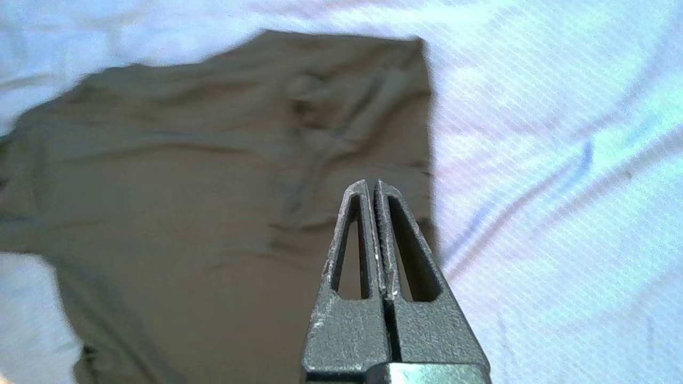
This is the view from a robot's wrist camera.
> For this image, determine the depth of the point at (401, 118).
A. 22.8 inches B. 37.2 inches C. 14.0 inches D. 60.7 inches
C
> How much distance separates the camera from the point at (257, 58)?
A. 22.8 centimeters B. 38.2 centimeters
B
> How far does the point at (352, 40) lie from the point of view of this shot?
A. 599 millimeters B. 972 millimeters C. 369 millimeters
C
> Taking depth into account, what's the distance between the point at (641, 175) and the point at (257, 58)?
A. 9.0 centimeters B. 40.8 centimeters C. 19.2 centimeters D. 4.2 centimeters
B
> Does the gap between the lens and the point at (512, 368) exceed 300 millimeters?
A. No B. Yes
B
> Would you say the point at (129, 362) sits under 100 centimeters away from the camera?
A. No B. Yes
B
